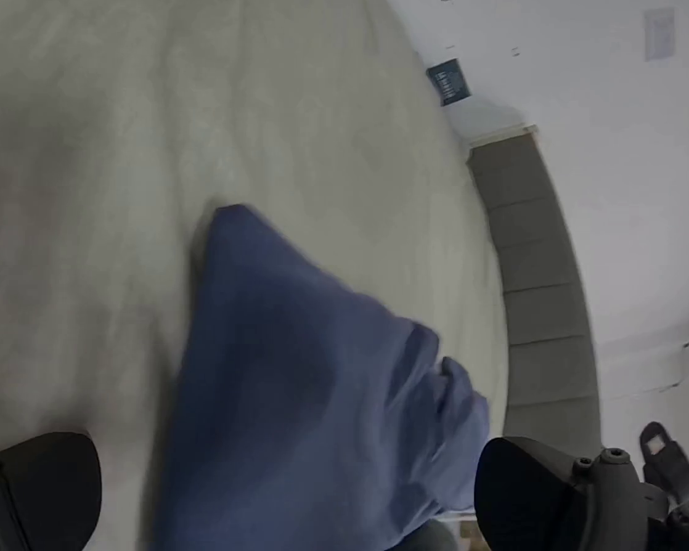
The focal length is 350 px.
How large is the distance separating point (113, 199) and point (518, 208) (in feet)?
3.887

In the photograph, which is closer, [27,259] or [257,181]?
[27,259]

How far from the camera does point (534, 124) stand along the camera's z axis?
1.228 metres

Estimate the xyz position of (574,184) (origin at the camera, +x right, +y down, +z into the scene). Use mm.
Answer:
(1165, -437, 1502)

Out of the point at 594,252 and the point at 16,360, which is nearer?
the point at 16,360

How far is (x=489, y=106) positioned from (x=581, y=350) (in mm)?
919

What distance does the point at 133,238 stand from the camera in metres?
0.096

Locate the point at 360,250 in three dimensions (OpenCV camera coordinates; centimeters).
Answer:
(1.2, -1.8, 25.3)

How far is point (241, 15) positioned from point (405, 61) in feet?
1.855

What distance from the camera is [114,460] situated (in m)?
0.078

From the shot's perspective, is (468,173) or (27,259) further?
(468,173)

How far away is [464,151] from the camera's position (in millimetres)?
1244

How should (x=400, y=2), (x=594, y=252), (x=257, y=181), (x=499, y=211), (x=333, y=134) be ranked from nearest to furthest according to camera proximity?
(x=257, y=181)
(x=333, y=134)
(x=400, y=2)
(x=499, y=211)
(x=594, y=252)

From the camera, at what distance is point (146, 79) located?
4.01 inches

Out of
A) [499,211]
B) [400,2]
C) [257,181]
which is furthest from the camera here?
[499,211]

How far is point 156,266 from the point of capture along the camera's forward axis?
4.08 inches

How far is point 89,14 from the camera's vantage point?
0.077m

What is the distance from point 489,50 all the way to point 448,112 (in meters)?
0.300

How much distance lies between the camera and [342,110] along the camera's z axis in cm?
26.1

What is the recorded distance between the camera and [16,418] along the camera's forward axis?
0.055m

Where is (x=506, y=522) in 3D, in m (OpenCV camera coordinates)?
(0.043, 0.062, 0.069)

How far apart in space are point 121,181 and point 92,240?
0.073 ft

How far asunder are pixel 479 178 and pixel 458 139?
17.5 centimetres
